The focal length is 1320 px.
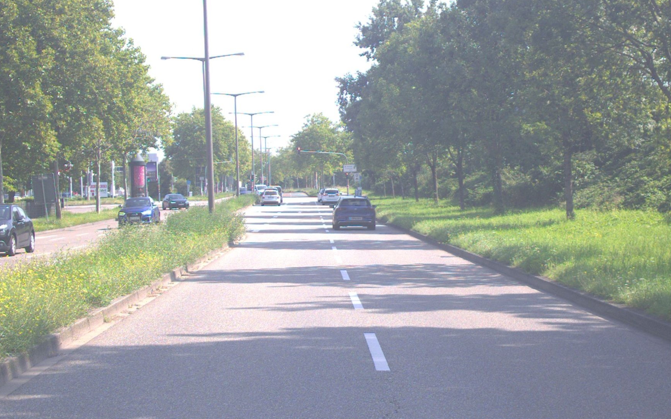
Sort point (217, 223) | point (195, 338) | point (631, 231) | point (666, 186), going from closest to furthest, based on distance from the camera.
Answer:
1. point (195, 338)
2. point (631, 231)
3. point (217, 223)
4. point (666, 186)

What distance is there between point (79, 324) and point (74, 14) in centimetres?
5126

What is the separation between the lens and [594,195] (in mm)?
50457

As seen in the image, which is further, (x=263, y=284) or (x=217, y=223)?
(x=217, y=223)

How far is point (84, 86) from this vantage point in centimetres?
6620

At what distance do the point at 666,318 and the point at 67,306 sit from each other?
643 centimetres

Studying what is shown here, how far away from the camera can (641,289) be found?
16441 mm

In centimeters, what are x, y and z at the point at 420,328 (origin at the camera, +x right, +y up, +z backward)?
(95, -133, -1486)

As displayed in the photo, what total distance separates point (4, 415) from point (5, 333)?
1.57 meters

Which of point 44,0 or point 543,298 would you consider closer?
point 543,298

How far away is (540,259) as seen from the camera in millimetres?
22885

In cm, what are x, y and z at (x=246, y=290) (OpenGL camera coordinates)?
(-138, -125, -2054)

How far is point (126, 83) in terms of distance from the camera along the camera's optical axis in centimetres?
6793

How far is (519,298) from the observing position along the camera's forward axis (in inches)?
752

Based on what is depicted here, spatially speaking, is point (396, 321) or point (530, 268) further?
point (530, 268)

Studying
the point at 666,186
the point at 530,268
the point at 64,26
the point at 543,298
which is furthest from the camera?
the point at 64,26

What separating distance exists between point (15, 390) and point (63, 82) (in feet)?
184

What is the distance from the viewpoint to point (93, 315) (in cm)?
1412

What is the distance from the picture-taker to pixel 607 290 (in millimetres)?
17501

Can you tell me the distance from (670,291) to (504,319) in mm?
1996

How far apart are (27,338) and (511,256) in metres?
16.8

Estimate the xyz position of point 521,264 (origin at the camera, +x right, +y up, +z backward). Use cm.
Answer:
(351, -103, -2488)

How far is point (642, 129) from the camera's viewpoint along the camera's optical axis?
39827 millimetres
